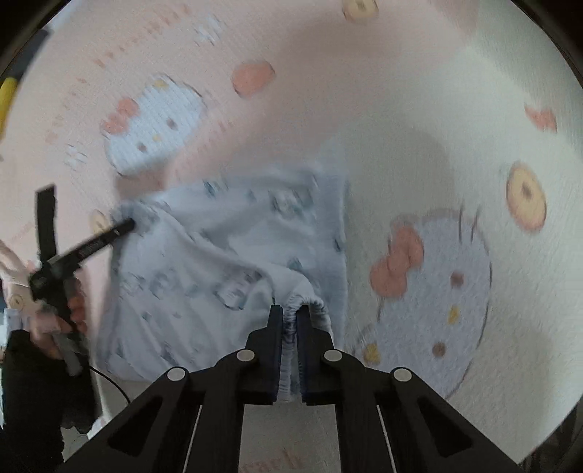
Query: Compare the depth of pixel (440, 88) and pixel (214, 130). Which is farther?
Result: pixel (214, 130)
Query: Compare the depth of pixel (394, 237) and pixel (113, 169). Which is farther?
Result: pixel (113, 169)
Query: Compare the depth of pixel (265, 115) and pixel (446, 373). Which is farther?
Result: pixel (265, 115)
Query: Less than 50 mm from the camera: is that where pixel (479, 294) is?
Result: No.
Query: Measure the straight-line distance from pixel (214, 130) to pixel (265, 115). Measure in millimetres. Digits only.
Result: 77
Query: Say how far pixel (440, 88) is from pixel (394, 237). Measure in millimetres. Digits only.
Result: 207
